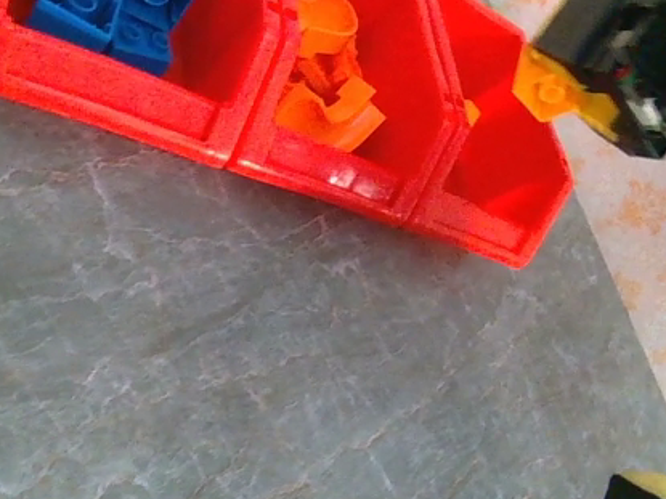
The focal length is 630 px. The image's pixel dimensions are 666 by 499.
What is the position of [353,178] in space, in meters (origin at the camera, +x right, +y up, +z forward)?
(0.011, 0.038, 0.346)

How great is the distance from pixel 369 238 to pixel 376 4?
0.16 metres

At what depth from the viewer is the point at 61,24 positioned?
0.842ft

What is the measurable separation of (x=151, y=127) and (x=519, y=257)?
269 millimetres

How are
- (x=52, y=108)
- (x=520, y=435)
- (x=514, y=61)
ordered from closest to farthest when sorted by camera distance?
1. (x=52, y=108)
2. (x=520, y=435)
3. (x=514, y=61)

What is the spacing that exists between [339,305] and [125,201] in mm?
131

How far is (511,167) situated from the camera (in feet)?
1.53

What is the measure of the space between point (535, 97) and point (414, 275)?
128mm

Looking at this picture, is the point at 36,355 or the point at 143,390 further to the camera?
the point at 143,390

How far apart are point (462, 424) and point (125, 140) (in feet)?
0.82

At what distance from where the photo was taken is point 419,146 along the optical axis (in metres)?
0.37

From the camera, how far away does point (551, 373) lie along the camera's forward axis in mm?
471

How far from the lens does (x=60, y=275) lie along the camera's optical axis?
0.25m

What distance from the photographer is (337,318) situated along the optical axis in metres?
0.35

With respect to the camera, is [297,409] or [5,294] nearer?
[5,294]

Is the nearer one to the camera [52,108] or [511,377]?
[52,108]

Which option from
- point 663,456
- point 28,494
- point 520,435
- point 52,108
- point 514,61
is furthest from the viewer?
point 663,456

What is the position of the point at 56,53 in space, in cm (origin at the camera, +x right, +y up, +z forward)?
(-11.0, 7.8, 24.5)

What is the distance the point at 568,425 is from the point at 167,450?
315mm

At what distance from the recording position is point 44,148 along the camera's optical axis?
0.27 m

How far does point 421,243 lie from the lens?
0.43m

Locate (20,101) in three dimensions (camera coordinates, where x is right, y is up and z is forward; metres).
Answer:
(-0.127, 0.060, 0.247)

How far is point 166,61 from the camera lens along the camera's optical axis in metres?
0.31
